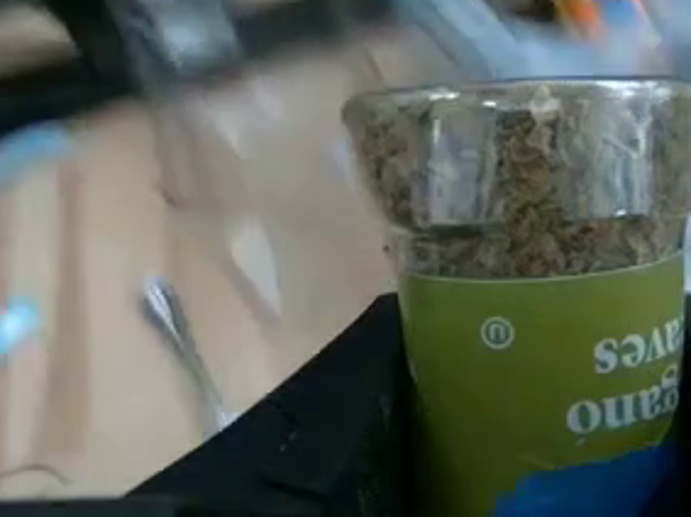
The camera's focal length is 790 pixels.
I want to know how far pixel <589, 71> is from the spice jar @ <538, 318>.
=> ~289 millimeters
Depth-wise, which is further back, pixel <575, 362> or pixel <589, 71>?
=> Pixel <589, 71>
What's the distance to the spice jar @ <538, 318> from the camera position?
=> ~76 millimeters
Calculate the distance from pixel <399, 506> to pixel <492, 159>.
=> ~40 millimeters
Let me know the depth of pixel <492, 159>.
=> ~74 millimeters
